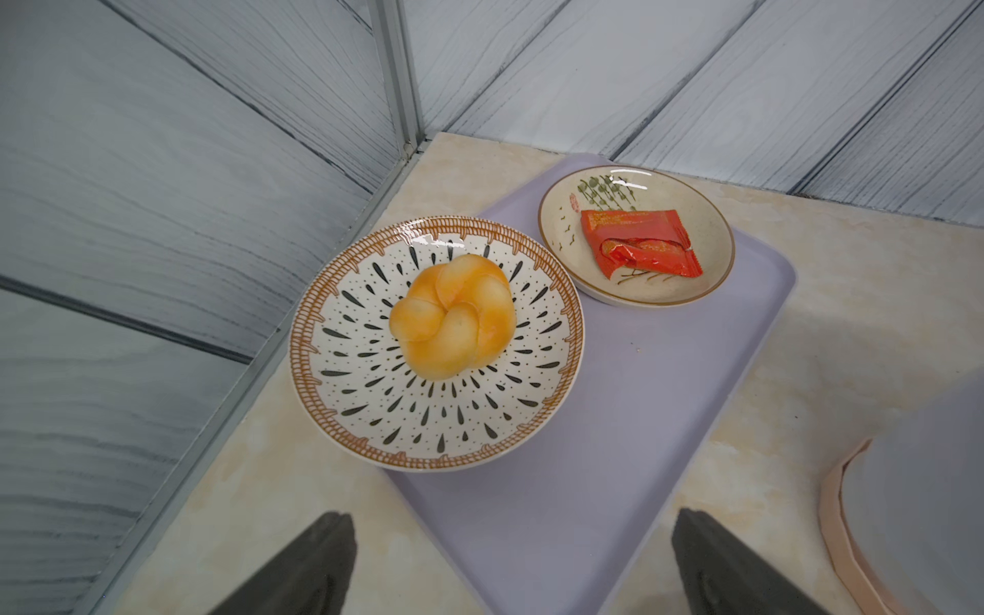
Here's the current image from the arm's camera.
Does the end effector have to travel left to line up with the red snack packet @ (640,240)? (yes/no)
no
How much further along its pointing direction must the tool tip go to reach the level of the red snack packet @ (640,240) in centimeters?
25.6
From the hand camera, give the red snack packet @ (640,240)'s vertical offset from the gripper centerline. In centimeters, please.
up 1.0
